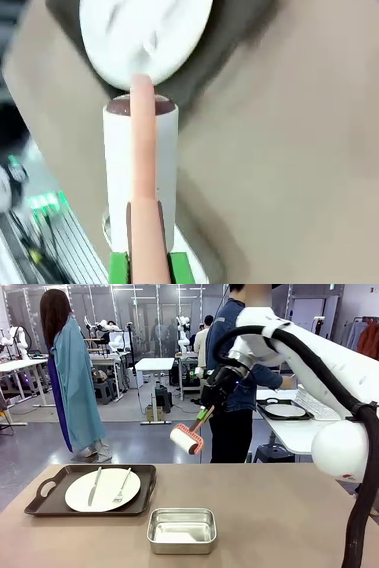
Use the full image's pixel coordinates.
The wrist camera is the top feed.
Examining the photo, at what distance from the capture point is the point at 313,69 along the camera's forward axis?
0.387 m

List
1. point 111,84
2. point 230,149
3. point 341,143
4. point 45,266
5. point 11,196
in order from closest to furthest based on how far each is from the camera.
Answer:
point 341,143, point 230,149, point 111,84, point 11,196, point 45,266

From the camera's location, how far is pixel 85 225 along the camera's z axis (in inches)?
25.38

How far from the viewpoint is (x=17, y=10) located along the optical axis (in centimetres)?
162.0

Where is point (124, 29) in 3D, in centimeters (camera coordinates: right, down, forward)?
(-9.6, -17.4, 53.3)

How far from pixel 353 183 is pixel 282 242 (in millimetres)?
114

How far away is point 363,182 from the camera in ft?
1.180

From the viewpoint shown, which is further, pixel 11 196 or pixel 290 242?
pixel 11 196

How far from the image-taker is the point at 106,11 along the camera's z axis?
550 millimetres

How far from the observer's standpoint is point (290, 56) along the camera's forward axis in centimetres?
40.1

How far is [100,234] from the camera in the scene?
0.620 m

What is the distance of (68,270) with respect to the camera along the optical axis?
3.088ft

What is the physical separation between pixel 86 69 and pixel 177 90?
206 mm

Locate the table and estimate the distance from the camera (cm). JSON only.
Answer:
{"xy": [337, 140], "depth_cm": 37.6}

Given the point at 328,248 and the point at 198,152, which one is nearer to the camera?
the point at 328,248

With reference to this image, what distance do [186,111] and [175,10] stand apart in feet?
0.453

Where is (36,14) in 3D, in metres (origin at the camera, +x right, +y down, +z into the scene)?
(-0.318, -0.281, 0.699)
